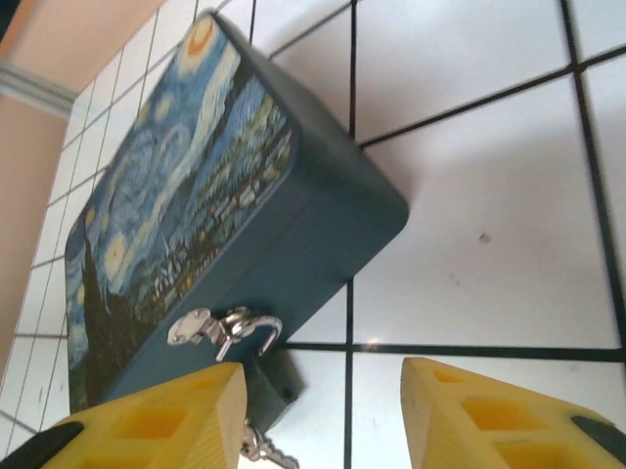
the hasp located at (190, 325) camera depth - 14.8 centimeters.
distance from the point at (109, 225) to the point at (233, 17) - 23.3 centimeters.
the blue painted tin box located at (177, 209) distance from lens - 15.3 centimeters.
